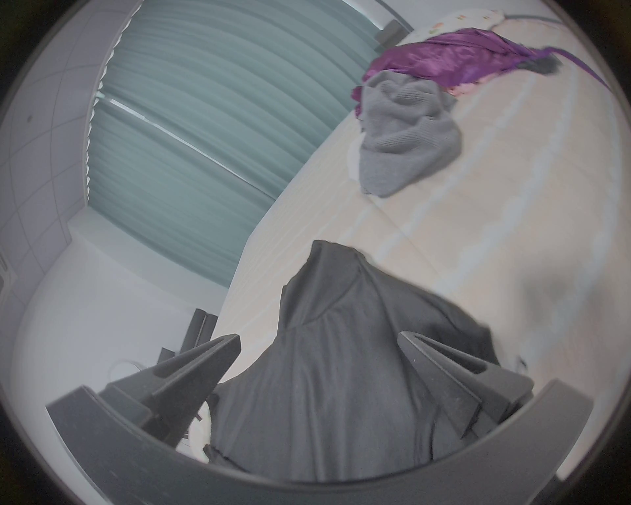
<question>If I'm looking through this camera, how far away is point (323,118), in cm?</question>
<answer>108.1 centimeters</answer>
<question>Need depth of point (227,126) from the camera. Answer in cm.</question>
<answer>105.3 centimeters</answer>
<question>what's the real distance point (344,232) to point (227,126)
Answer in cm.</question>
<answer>143.8 centimeters</answer>
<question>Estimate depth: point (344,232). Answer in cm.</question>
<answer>27.3 centimeters</answer>
